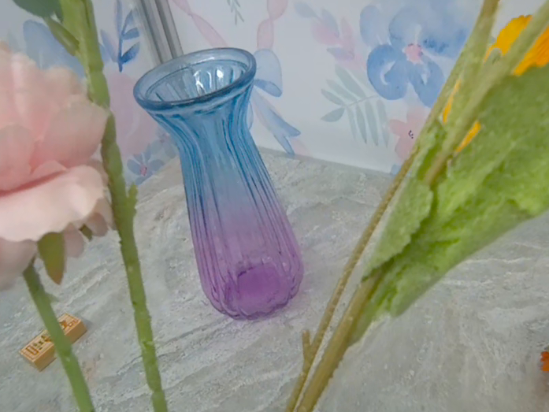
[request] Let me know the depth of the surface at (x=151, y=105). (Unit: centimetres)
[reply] 43.7 centimetres.
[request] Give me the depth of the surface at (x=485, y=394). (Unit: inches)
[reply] 16.3 inches.
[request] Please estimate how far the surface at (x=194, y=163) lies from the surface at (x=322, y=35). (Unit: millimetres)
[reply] 314 millimetres.
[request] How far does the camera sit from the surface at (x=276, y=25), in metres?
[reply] 0.745 metres.
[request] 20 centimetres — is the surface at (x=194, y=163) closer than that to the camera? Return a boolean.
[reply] False
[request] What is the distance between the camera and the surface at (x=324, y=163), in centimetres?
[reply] 78.2 centimetres.
